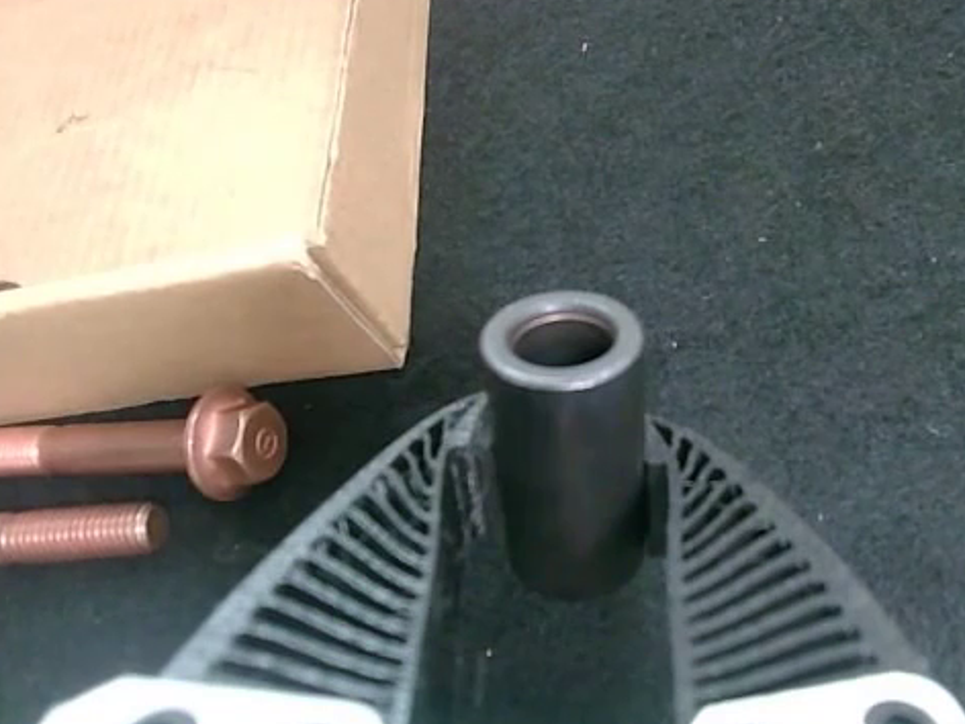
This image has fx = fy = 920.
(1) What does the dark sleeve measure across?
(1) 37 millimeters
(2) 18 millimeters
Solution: 2
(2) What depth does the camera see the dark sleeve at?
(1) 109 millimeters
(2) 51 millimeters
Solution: 1
